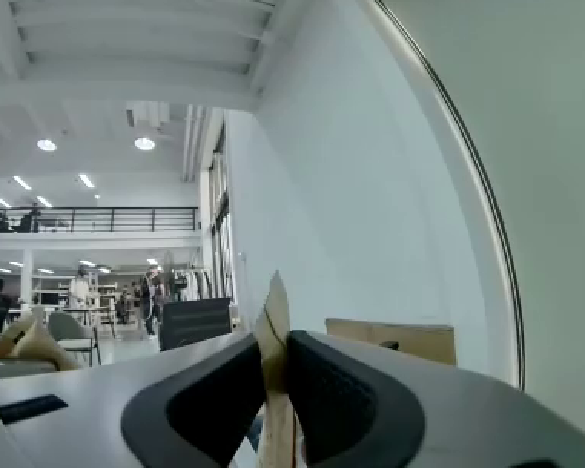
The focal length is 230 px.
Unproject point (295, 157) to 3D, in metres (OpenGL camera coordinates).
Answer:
(0.019, 0.454, -1.323)

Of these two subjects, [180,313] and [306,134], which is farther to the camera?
[180,313]

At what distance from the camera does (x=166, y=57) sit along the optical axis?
1403 millimetres

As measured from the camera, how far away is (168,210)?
4959 mm

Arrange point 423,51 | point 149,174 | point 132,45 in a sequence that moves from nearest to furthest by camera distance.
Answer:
point 423,51 → point 132,45 → point 149,174

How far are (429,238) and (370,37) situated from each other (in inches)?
30.68

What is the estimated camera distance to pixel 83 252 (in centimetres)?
412.1

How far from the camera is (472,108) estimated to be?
23.93 inches

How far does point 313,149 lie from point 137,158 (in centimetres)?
556.0

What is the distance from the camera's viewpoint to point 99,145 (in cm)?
433.0

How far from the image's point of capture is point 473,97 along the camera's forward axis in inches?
23.38

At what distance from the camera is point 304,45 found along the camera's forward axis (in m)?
1.163

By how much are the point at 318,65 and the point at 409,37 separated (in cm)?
48.5

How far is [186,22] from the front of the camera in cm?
116.7

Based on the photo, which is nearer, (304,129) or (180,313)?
(304,129)

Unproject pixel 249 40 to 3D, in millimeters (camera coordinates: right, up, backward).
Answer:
(-338, 1539, -1472)

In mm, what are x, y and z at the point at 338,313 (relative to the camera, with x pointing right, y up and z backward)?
(204, -356, -1001)

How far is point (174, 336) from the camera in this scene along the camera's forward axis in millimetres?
1446

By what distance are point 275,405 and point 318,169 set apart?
3.602 ft

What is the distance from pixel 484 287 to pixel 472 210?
0.201 metres

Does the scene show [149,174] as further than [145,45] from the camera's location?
Yes

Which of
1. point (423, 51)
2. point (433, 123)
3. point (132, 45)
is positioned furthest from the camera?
point (132, 45)

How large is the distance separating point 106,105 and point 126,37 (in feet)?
13.602
